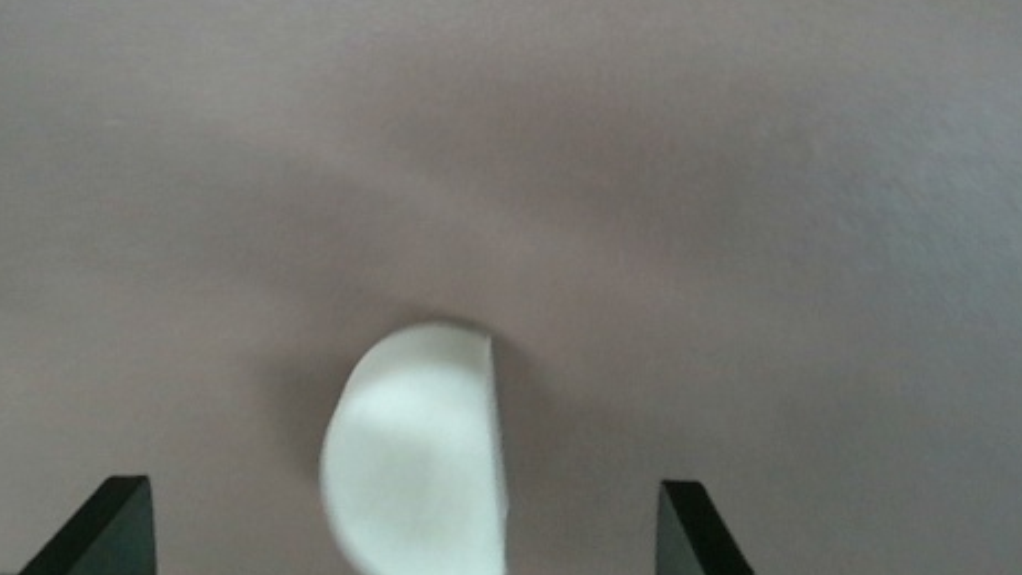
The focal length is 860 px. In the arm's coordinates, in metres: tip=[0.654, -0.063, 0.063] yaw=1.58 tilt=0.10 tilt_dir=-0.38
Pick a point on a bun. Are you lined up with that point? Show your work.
Bun: at (419, 465)
Spot straight below the gripper: (418, 451)
Gap right in the image ≈ 0.000 m
Gap up in the image ≈ -0.004 m
Image right, in the arm's axes = (cos(yaw), sin(yaw)) = (cos(1.58), sin(1.58)) = (-0.009, 1.000)
Image up, in the arm's axes = (-sin(yaw), cos(yaw)) = (-1.000, -0.009)
Move = gap right * image right + gap up * image up = 0.000 * (-0.009, 1.000) + (-0.004) * (-1.000, -0.009) = (0.004, 0.000) m
New position = tip + move = (0.654, -0.063) + (0.004, 0.000) = (0.658, -0.063) m
Distance to move = sqrt(0.004^2 + 0.000^2) = 0.004 m
Lined up (within 0.02 m)? 0.004 < 0.02, so yes
